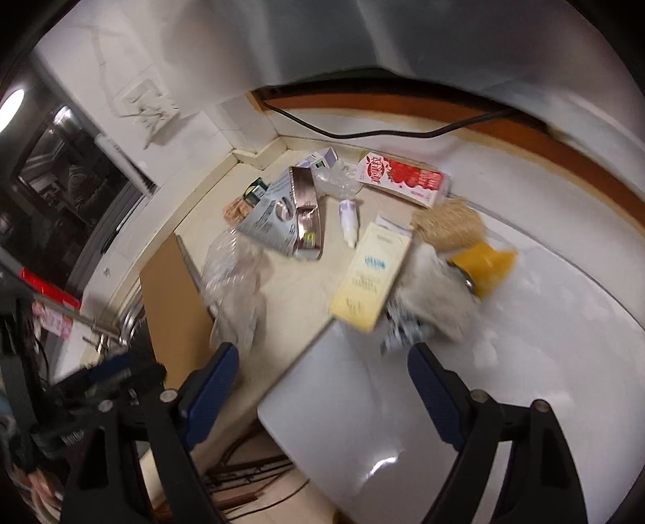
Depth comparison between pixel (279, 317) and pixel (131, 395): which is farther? pixel (279, 317)
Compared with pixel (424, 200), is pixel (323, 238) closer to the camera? no
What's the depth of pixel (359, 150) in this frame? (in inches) 14.6 inches
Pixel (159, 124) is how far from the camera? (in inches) 15.6 inches
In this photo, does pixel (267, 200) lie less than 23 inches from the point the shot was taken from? yes
